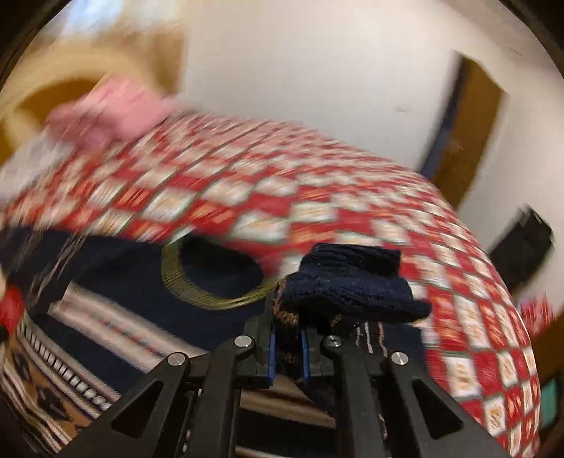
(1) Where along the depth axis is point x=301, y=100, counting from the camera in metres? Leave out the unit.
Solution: 1.604
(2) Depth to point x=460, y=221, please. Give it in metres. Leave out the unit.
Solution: 0.675
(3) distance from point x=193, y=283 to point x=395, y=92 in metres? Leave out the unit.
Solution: 2.231
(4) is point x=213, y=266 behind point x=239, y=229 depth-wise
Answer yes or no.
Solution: no
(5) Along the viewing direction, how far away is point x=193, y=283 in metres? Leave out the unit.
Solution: 0.247
